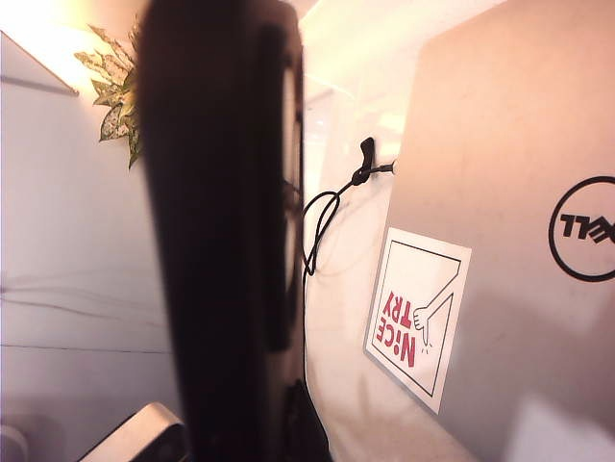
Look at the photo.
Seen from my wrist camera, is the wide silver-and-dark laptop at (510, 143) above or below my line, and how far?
About 6 millimeters up.
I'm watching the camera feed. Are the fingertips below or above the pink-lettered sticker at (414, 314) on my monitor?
In the photo, the fingertips are below the pink-lettered sticker at (414, 314).
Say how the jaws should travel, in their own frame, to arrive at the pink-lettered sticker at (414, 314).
The gripper should go 68 millimeters right, 102 millimeters down and 140 millimeters forward.
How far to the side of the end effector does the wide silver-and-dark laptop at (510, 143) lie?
101 millimeters right, more or less.
